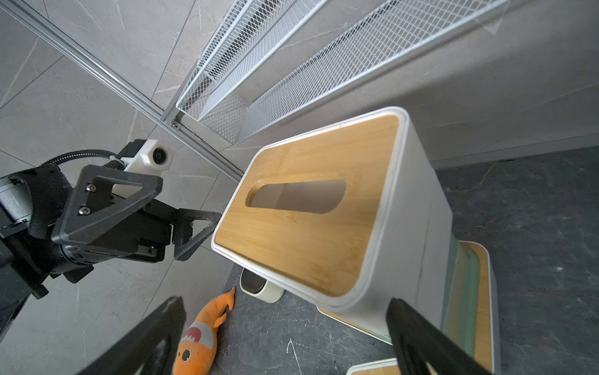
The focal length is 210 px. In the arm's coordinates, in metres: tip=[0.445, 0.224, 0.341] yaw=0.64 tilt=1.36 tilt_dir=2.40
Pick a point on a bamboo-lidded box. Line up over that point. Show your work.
Bamboo-lidded box: at (335, 222)
Where the gripper would land: (310, 318)
Error right in the image ≈ 0.023 m
Error up in the image ≈ 0.043 m
Image right, in the arm's axes = (cos(yaw), sin(yaw)) = (cos(0.64), sin(0.64)) = (0.802, 0.597)
Image up, in the arm's axes = (-sin(yaw), cos(yaw)) = (-0.597, 0.802)
Move = error right * image right + error up * image up = 0.023 * (0.802, 0.597) + 0.043 * (-0.597, 0.802) = (-0.007, 0.048) m
Goal = tip + move = (0.445, 0.224) + (-0.007, 0.048) = (0.438, 0.272) m
Length of the move = sqrt((-0.007)^2 + 0.048^2) = 0.049 m
Lined up already (within 0.02 m)? 0.049 >= 0.02, so no
